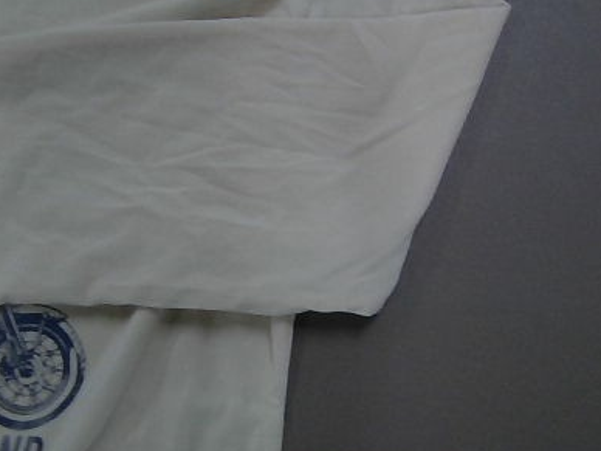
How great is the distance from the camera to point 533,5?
13.61 inches

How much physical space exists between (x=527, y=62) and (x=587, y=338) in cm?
13.5

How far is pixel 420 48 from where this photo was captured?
340 mm

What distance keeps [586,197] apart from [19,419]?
0.277 m

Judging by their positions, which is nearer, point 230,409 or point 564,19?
point 230,409

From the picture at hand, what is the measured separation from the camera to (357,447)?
318 mm

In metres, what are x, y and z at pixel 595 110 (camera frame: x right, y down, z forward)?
(0.142, -0.056, 0.336)

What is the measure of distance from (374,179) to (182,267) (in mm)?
96

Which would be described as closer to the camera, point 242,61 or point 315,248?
point 315,248

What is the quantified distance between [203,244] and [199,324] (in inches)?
1.43

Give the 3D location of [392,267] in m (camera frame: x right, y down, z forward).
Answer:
(0.041, 0.019, 0.320)

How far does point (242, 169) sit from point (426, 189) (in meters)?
0.086

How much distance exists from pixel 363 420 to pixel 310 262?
7.5cm

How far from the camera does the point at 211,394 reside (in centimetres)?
32.2

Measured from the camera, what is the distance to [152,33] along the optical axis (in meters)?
0.351

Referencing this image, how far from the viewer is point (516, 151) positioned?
33.5cm

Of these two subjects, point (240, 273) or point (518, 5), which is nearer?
point (240, 273)

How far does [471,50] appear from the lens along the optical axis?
1.110 feet

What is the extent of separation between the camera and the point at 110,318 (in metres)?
0.332

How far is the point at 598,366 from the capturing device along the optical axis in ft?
1.043

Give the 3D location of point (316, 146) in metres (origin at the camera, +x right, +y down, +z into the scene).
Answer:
(0.008, -0.037, 0.335)
